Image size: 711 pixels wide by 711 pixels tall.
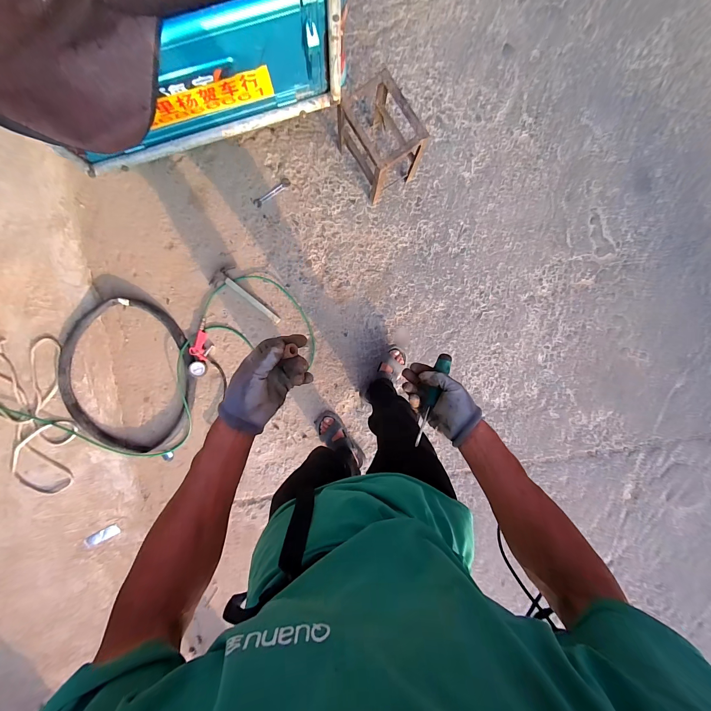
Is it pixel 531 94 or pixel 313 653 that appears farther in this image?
pixel 531 94

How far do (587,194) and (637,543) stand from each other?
1.715 metres

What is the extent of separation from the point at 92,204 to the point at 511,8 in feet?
6.480

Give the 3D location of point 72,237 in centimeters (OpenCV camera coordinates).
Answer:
(-120.2, -50.0, 128.5)

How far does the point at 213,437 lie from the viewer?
40.8 centimetres

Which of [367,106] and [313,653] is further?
[367,106]

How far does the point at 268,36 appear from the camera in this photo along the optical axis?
2.397ft

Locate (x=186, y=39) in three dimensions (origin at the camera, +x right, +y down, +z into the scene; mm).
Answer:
(-382, -715, 686)

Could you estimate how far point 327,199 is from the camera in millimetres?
1305

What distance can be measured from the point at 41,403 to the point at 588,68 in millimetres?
2669

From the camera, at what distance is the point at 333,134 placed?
130.0 centimetres

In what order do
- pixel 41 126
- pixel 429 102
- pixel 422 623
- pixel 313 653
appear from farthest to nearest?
pixel 429 102
pixel 41 126
pixel 422 623
pixel 313 653

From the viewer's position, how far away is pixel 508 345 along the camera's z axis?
53.20 inches

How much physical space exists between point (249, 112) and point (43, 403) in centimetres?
135.5

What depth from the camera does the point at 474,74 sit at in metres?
1.286

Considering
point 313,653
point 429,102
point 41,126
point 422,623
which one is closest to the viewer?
point 313,653

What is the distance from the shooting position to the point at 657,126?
1.313m

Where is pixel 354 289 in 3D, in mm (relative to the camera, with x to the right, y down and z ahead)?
(-3, -288, 1318)

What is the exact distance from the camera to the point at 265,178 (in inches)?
51.21

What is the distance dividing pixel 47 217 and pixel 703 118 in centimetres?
280.0

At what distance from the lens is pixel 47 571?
1.236m

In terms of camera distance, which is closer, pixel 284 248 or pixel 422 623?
pixel 422 623

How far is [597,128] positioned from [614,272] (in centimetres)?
61.1
